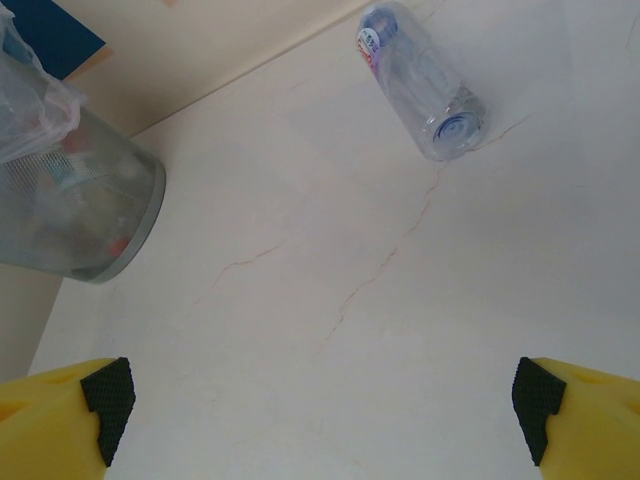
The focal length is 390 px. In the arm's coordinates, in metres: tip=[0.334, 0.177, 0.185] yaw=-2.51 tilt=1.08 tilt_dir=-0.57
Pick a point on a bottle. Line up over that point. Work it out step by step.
Bottle: at (443, 115)
Spot straight below the gripper: (495, 422)
Offset right in the picture ~ 0.015 m, ignoring height (the point only appears left of the landing spot because of the viewpoint)
Offset up in the picture ~ 0.188 m
Picture right, in the arm's axes = (cos(yaw), sin(yaw)) = (cos(-2.51), sin(-2.51)) = (-0.807, -0.590)
Picture up, in the arm's axes = (-sin(yaw), cos(yaw)) = (0.590, -0.807)
Move = offset right * picture right + offset up * picture up = 0.015 * (-0.807, -0.590) + 0.188 * (0.590, -0.807) = (0.099, -0.161) m
Goal = tip + move = (0.334, 0.177) + (0.099, -0.161) = (0.433, 0.016) m
Distance to move = sqrt(0.099**2 + (-0.161)**2) = 0.189 m
Lined up before moving (within 0.02 m)? 0.189 >= 0.02, so no
